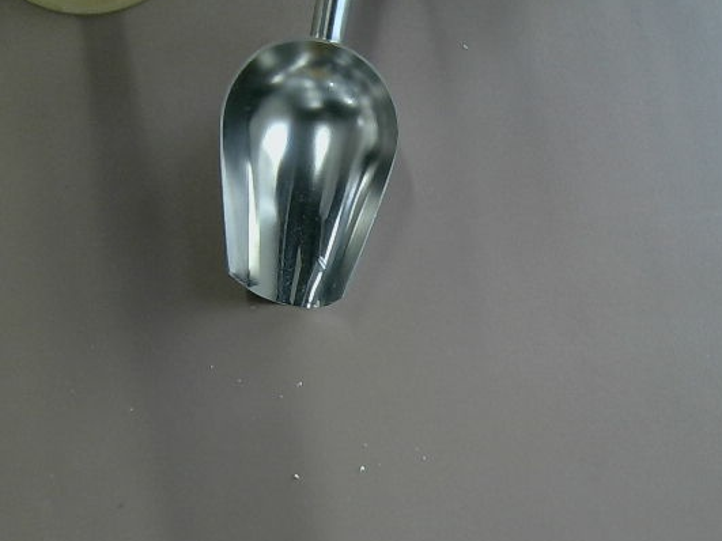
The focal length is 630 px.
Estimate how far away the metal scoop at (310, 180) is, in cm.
34.3
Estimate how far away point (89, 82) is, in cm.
38.0
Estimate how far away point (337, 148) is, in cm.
35.7
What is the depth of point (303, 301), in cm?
36.6
